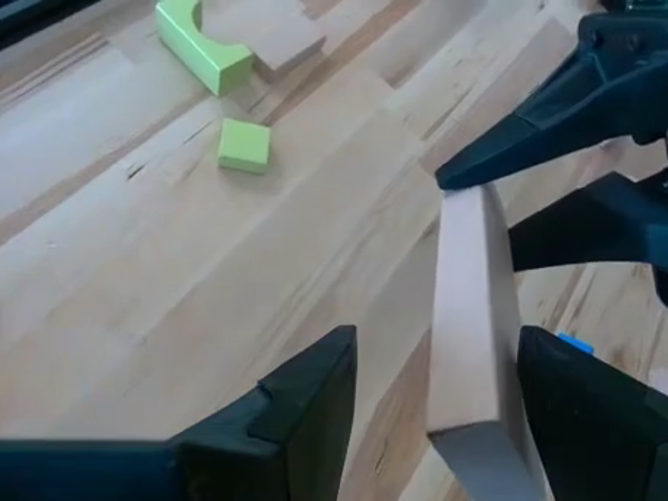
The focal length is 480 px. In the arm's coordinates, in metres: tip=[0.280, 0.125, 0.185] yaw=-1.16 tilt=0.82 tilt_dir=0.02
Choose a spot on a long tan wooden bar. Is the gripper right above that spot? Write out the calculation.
Long tan wooden bar: at (475, 344)
Spot straight below the gripper: (445, 350)
Gap right in the image ~ 0.003 m
Gap up in the image ~ 0.000 m
Image right, in the arm's axes = (cos(yaw), sin(yaw)) = (cos(-1.16), sin(-1.16)) = (0.399, -0.917)
Image up, in the arm's axes = (-sin(yaw), cos(yaw)) = (0.917, 0.399)
Move = gap right * image right + gap up * image up = 0.003 * (0.399, -0.917) + 0.000 * (0.917, 0.399) = (0.001, -0.003) m
Target = tip + move = (0.280, 0.125) + (0.001, -0.003) = (0.281, 0.122) m
Distance to move = sqrt(0.001**2 + (-0.003)**2) = 0.003 m
Lined up (within 0.02 m)? 0.003 < 0.02, so yes
